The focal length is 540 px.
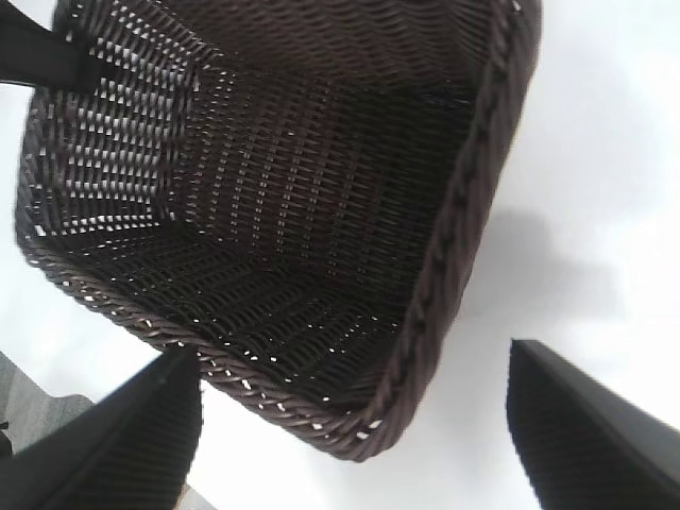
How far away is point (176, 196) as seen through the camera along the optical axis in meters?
0.369

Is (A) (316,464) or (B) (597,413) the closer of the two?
(B) (597,413)

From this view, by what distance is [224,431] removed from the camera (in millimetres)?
336

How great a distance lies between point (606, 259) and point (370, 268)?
0.113 m

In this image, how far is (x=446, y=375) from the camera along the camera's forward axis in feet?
0.895

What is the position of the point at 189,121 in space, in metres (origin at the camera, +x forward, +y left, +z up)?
(0.368, 0.102, 0.082)

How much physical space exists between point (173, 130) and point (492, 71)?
0.857 feet

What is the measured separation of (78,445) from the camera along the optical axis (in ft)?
0.267

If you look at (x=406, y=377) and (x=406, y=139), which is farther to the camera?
(x=406, y=139)

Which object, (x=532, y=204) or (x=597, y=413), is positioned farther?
(x=532, y=204)

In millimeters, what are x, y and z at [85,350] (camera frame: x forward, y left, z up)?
(408, 189, -77)

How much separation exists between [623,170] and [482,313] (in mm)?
88

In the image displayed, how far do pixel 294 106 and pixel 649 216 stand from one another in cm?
19.5

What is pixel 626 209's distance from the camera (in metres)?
0.237

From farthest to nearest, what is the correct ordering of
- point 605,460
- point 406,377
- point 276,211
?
point 276,211
point 406,377
point 605,460

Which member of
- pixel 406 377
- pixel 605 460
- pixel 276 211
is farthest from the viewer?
pixel 276 211

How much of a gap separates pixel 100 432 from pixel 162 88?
31.6cm

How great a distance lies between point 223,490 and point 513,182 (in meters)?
0.245

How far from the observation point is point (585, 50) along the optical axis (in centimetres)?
24.9

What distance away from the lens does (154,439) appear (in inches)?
3.85

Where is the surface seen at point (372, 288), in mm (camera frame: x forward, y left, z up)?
(292, -15, -23)

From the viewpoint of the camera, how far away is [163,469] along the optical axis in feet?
0.334

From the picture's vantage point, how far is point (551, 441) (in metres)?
0.101
